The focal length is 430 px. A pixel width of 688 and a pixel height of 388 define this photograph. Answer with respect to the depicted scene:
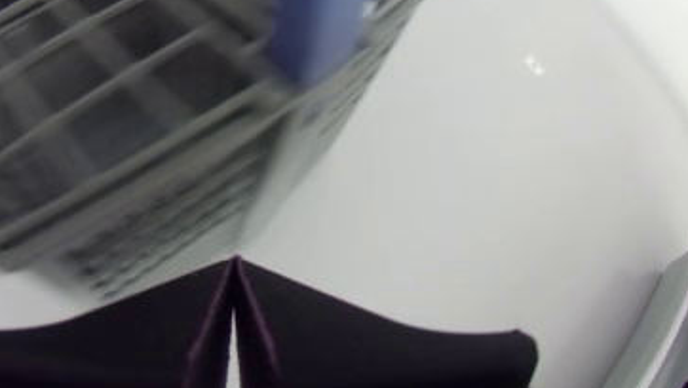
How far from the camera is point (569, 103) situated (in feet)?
1.059

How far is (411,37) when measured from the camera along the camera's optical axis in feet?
0.936

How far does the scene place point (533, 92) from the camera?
309mm

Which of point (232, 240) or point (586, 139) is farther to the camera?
point (586, 139)

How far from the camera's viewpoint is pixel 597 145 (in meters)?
0.315

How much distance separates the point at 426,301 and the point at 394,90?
0.125 metres

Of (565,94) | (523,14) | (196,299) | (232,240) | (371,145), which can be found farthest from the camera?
(523,14)

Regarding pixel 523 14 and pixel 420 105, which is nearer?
pixel 420 105

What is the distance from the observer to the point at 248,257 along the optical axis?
0.184 metres

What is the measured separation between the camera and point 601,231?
274 mm

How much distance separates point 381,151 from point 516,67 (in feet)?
0.532

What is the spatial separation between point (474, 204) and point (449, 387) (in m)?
0.204

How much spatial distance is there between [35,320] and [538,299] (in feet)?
0.837

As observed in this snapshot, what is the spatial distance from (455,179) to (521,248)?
0.191 feet

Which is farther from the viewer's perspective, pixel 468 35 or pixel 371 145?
pixel 468 35

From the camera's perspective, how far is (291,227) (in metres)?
0.198

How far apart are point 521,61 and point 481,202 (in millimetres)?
151

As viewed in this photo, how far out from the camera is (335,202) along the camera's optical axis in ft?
0.691

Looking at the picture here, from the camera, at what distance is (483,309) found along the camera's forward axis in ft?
0.704

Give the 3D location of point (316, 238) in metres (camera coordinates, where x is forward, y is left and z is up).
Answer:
(0.200, 0.012, -0.021)

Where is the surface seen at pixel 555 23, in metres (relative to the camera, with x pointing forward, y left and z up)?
(0.381, -0.227, 0.162)

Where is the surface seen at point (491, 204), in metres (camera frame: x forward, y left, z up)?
(0.245, -0.087, -0.007)

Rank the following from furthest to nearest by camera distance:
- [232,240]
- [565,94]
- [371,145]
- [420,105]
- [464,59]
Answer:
[565,94] > [464,59] > [420,105] > [371,145] > [232,240]
